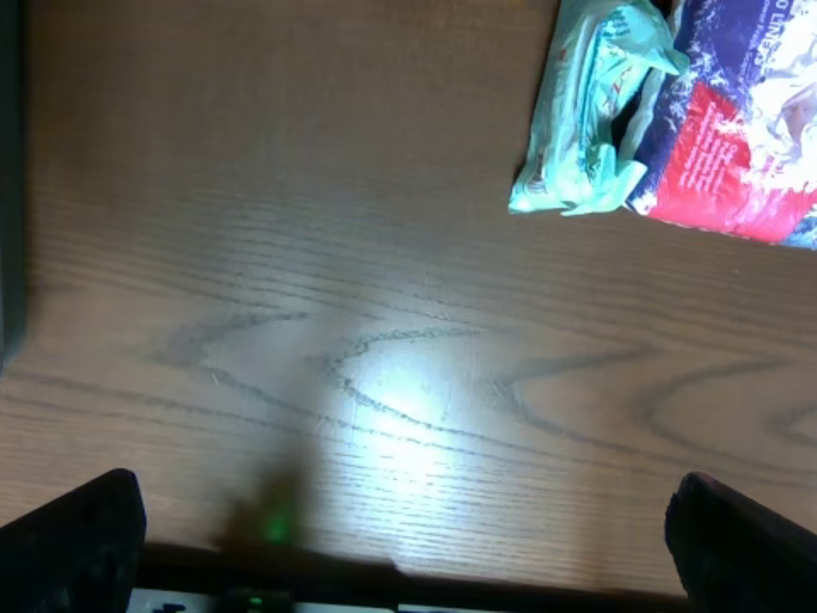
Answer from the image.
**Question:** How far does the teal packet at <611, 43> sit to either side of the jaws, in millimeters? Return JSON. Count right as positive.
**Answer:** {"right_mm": 95}

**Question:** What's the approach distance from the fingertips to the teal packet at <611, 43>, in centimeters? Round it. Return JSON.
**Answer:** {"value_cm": 20}

